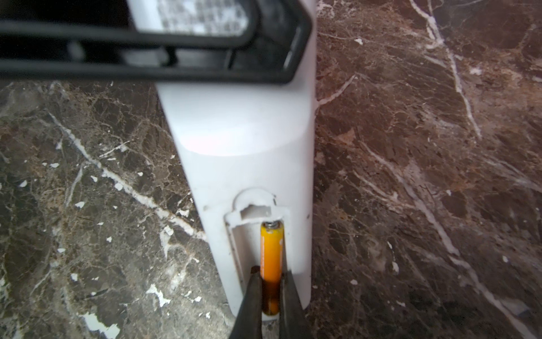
Query: I'm trying to figure out if pixel (362,191) or the remote at (243,147) is closer to the camera. Which?
Result: the remote at (243,147)
Query: I'm trying to figure out if pixel (329,209) or pixel (142,37) is closer to the camera. Which?
Result: pixel (142,37)
Query: I'm trying to figure out if pixel (373,285) or pixel (107,177) is closer to the camera. Which?
Result: pixel (373,285)
Query: I'm trying to figure out if pixel (162,208) or pixel (149,112) is closer to the camera. Which?
Result: pixel (162,208)
Query: Say how far pixel (107,177) is from the remote at (243,147).
Result: around 0.177 metres
Query: Measure the straight-line distance from pixel (149,112) to pixel (162,208).
Result: around 0.096 metres
Query: Distance, pixel (329,209) to pixel (373,285)?
Result: around 0.052 metres
